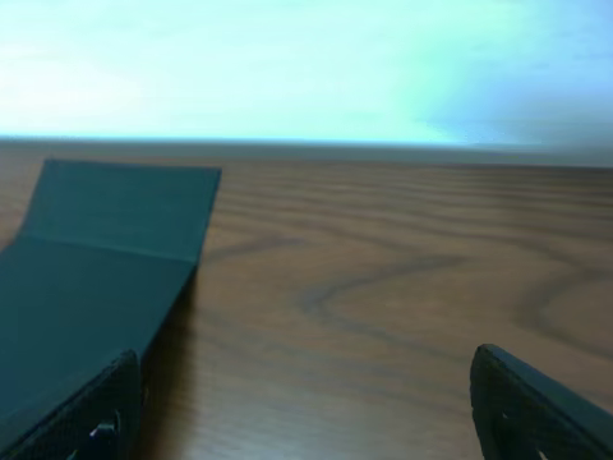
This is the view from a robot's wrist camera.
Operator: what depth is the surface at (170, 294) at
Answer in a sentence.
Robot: The estimated depth of the surface at (170, 294) from the camera is 30.3 cm.
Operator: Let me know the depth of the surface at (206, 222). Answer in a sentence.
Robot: The z-distance from the camera to the surface at (206, 222) is 32.6 cm.
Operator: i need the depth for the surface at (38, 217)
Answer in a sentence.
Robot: The surface at (38, 217) appears at a camera distance of 38.4 cm.
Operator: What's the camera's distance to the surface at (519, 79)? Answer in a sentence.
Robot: From the lens, the surface at (519, 79) is about 22.4 cm away.
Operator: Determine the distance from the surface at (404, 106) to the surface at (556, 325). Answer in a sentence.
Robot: The surface at (404, 106) and the surface at (556, 325) are 15.6 cm apart.
